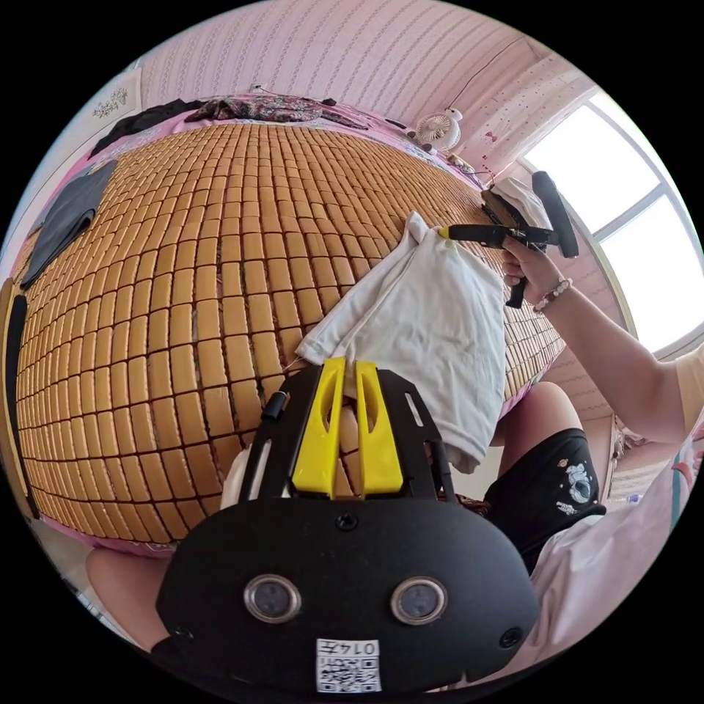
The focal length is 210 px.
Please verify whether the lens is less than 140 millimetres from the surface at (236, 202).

no

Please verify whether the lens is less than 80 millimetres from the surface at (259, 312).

no

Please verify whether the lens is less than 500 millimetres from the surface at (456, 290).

yes

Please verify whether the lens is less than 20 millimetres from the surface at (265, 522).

no

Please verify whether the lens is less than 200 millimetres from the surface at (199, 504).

yes

